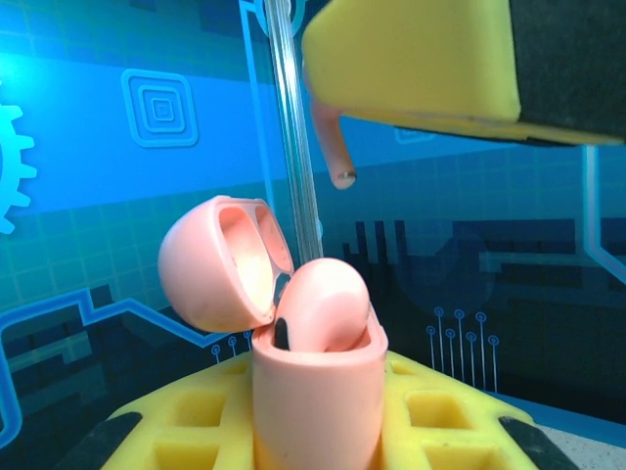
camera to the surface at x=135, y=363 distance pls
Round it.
56 cm
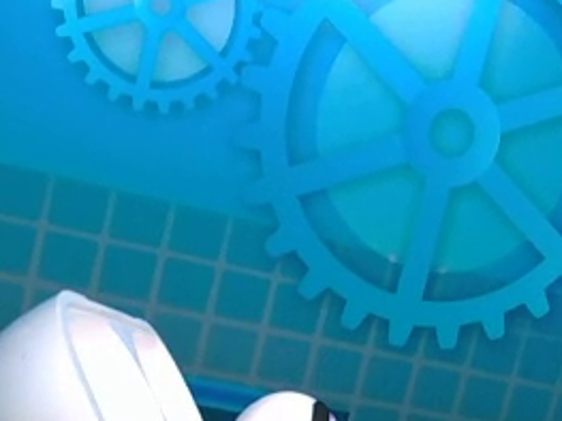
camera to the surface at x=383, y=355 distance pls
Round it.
56 cm
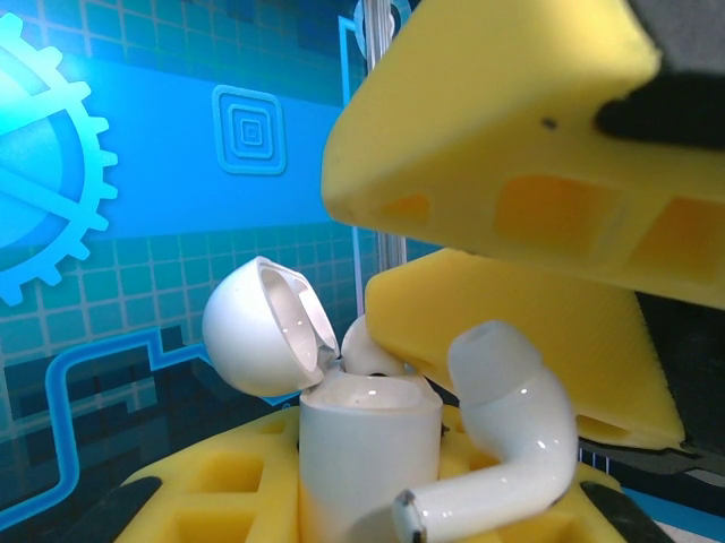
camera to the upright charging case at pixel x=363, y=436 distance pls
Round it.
5 cm
